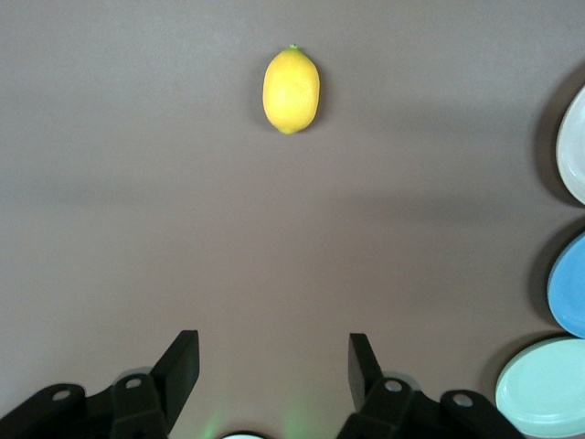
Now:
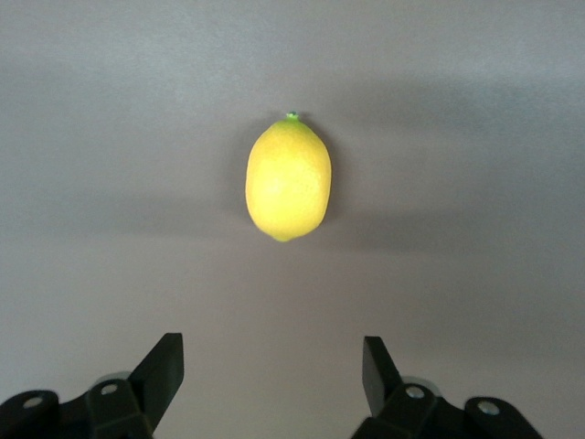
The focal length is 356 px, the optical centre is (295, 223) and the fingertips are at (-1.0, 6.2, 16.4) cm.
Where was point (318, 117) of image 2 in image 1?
[311, 50]
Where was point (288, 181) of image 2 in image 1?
[291, 84]
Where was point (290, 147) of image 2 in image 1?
[292, 63]
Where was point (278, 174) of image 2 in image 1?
[285, 79]
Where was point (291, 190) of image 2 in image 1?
[293, 90]
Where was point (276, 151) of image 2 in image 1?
[283, 66]
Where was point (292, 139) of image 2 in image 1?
[294, 58]
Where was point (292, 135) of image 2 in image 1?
[294, 56]
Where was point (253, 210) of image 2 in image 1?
[268, 107]
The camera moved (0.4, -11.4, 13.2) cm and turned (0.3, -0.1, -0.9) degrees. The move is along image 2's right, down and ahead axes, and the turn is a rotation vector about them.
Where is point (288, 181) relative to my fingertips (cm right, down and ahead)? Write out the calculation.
Same point in image 1: (291, 84)
Lens distortion: small
With the camera's turn undone = (291, 84) rotated by (-0.3, 0.1, 0.9) degrees = (294, 86)
Parallax in y = 86 - 181 = -95 px
Pixels from centre = 86 - 223 = -137 px
Depth = (focal length · move down - pixels from centre · move ahead) / parallax = (356 · (-11.4) - (-137) · 13.2) / (-95) = (-4058.4 - (-1808.4)) / (-95) = -2250 / (-95) = 23.7 cm
Right of the camera = (x - centre x) · depth / focal length = (288 - 295) · 23.7 / 356 = -0.5 cm
Down from the camera = (y - centre y) · depth / focal length = (181 - 223) · 23.7 / 356 = -2.8 cm
From the fingertips = (right, down, depth) - fingertips = (-0.5, -2.8, 23.7) - (-1.0, 6.2, 16.4) = (0.5, -9.0, 7.3) cm
Between the fingers? no
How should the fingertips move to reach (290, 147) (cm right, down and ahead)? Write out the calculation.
Same point in image 1: (292, 63)
Lens distortion: small
With the camera's turn undone = (292, 63) rotated by (-0.3, 0.1, 0.9) degrees = (295, 65)
Parallax in y = 65 - 147 = -82 px
Pixels from centre = 65 - 223 = -158 px
Depth = (focal length · move down - pixels from centre · move ahead) / parallax = (356 · (-11.4) - (-158) · 13.2) / (-82) = (-4058.4 - (-2085.6)) / (-82) = -1972.8 / (-82) = 24.1 cm
Right of the camera = (x - centre x) · depth / focal length = (290 - 295) · 24.1 / 356 = -0.3 cm
Down from the camera = (y - centre y) · depth / focal length = (147 - 223) · 24.1 / 356 = -5.1 cm
From the fingertips = (right, down, depth) - fingertips = (-0.3, -5.1, 24.1) - (-1.0, 6.2, 16.4) = (0.7, -11.3, 7.7) cm
Between the fingers? no
